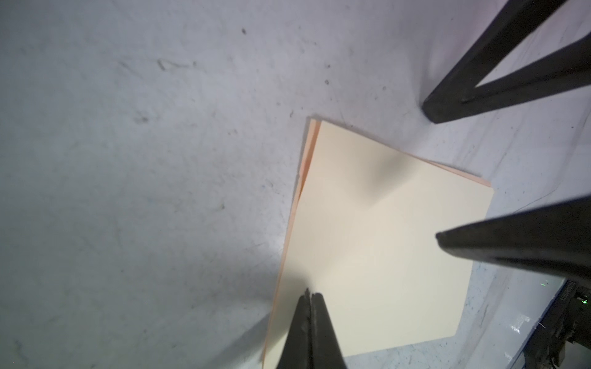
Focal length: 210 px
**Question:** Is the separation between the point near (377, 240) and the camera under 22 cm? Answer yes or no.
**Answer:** Yes.

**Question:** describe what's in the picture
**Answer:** A flat cream-coloured square with a peach edge showing beneath it lies on a pale, speckled surface, with dark gripper fingers reaching in from the right and bottom.

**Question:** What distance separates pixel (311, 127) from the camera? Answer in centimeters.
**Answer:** 7.5

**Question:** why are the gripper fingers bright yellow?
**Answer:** They aren't yellow, the fingers in view are black or dark grey.

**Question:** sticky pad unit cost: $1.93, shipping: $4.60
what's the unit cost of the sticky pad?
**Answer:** The sticky pad unit cost is $1.93.

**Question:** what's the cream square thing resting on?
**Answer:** a pale grey-white surface

